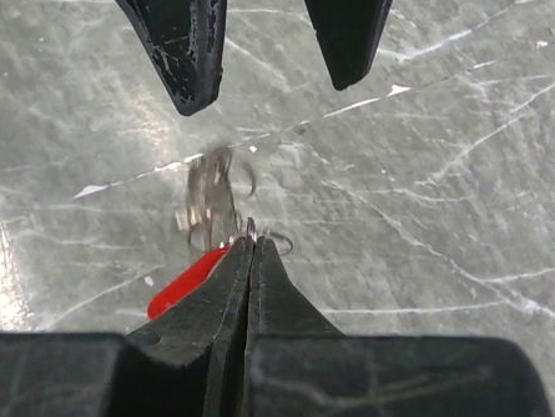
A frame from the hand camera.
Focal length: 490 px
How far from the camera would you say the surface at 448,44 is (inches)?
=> It's roughly 20.1 inches from the lens.
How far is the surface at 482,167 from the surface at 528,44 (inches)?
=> Roughly 6.8 inches.
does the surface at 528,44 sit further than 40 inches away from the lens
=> no
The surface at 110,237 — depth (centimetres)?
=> The camera is 38.3 centimetres from the surface at 110,237.
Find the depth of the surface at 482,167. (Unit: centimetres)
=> Estimated at 47.4 centimetres.
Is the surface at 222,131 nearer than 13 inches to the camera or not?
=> no
